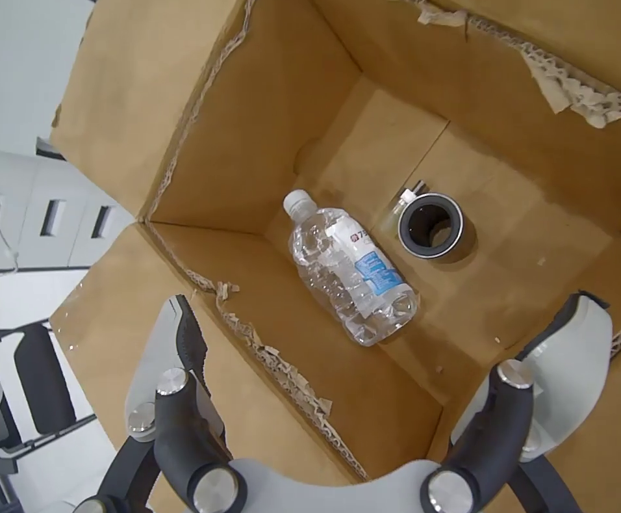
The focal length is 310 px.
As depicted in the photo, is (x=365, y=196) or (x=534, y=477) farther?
(x=365, y=196)

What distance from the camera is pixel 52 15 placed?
597 millimetres

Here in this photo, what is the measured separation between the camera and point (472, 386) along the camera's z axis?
10.91 inches

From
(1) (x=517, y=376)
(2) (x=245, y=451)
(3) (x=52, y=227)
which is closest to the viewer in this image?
(1) (x=517, y=376)

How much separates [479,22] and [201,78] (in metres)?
0.193

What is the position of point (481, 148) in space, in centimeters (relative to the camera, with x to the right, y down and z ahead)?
(15.9, -9.8, 28.0)

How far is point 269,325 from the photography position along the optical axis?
248 millimetres

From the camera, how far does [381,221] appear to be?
1.094ft

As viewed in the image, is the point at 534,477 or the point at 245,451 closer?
the point at 534,477

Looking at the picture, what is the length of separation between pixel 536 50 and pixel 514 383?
156mm

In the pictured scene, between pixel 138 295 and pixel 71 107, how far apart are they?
0.187 metres

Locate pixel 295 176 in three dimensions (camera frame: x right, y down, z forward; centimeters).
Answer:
(-2.1, -9.2, 38.6)

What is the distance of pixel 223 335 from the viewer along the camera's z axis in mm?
219

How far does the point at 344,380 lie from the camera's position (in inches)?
9.51

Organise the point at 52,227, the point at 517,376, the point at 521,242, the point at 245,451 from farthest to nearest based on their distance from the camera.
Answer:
the point at 52,227, the point at 521,242, the point at 245,451, the point at 517,376

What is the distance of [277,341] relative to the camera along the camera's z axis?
0.236 m

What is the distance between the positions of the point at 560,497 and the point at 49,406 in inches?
60.38

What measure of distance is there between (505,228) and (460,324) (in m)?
0.100

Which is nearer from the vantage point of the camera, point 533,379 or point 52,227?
point 533,379

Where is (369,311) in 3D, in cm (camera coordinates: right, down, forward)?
(5.5, 5.7, 29.7)

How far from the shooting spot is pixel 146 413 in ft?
0.274

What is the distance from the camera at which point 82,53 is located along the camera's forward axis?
0.274 meters

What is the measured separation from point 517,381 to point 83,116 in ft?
1.188
